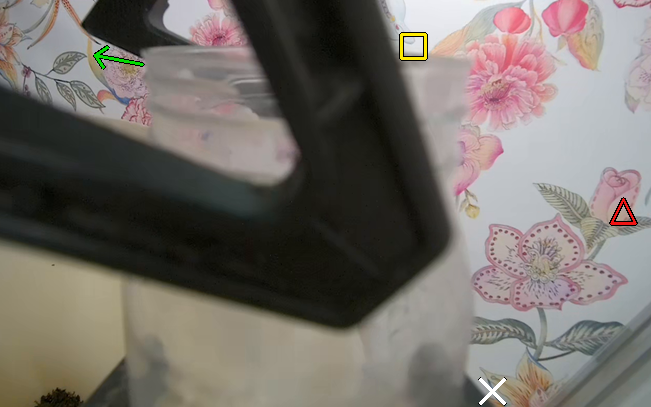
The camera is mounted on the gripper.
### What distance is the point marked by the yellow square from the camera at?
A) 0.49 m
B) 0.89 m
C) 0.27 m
A) 0.49 m

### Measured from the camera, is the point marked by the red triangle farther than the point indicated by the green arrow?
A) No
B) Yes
A) No

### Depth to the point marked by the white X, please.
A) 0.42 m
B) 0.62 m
B) 0.62 m

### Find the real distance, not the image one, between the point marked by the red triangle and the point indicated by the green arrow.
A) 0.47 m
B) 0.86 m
B) 0.86 m

